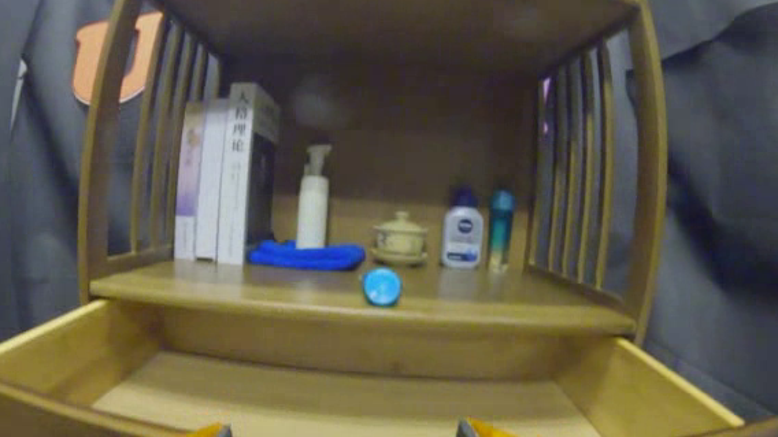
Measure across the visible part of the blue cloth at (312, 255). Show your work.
True size ~ 14.8 cm
Edges: (250, 253), (363, 258)
Apparent size = sqrt((363 - 250)**2 + (258 - 253)**2) = 113 px
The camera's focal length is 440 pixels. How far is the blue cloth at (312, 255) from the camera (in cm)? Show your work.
Depth = focal length * true size / apparent size = 440 * 14.8 / 113 = 57.6 cm
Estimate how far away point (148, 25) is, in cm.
91.1
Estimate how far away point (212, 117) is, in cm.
53.2
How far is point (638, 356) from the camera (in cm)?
30.8
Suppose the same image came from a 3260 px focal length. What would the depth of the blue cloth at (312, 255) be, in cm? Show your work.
Depth = focal length * true size / apparent size = 3260 * 14.8 / 113 = 427.0 cm
